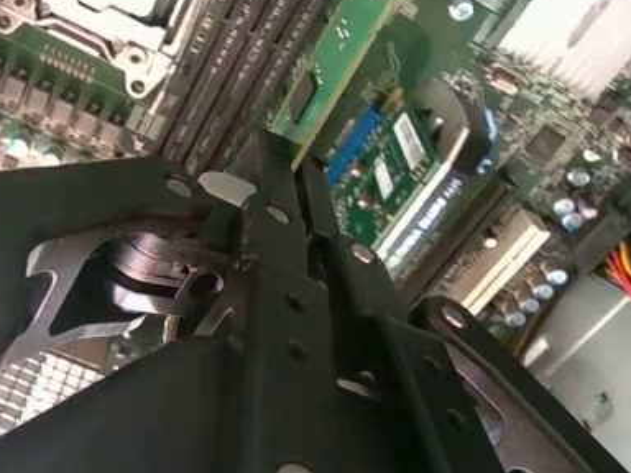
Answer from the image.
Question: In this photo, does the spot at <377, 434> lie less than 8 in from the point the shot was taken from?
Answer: yes

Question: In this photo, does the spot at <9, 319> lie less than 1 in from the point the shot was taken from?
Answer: no

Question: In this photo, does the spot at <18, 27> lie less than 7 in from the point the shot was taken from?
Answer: no

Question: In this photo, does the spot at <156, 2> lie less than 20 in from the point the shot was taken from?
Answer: yes

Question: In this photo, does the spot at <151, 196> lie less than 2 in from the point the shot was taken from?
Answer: no

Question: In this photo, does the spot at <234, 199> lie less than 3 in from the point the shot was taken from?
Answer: no

